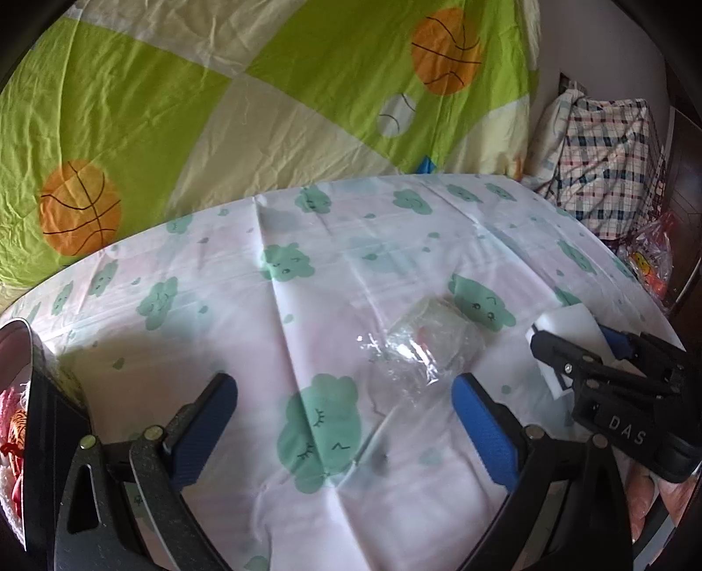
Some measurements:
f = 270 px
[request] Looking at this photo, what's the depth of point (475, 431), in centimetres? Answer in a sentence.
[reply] In camera coordinates, point (475, 431) has a depth of 8.4 centimetres.
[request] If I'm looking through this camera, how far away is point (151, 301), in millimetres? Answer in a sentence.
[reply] Point (151, 301) is at a depth of 201 millimetres.
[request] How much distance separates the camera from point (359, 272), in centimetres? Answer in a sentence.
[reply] The estimated depth of point (359, 272) from the camera is 21.8 centimetres.
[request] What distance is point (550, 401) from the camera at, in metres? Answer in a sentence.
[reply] Point (550, 401) lies at roughly 0.132 metres from the camera.
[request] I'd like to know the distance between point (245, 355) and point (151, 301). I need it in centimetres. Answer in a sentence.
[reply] The actual distance between point (245, 355) and point (151, 301) is close to 12.3 centimetres.
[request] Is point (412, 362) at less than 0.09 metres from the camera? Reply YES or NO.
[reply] NO
